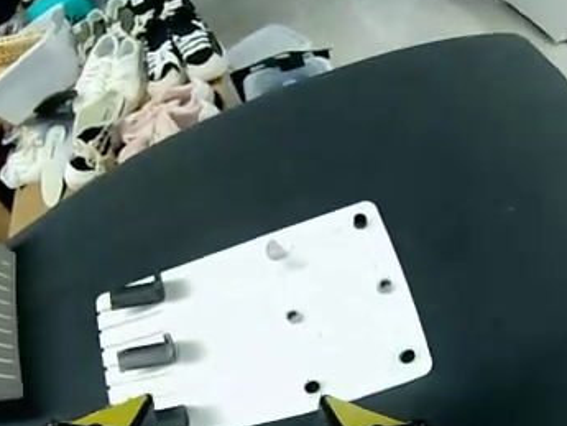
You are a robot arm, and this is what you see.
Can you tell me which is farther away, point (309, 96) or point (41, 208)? Point (41, 208).
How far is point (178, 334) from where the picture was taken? About 11.4 inches.
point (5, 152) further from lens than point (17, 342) Yes.
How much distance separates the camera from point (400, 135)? About 13.6 inches.
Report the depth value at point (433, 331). About 10.2 inches.
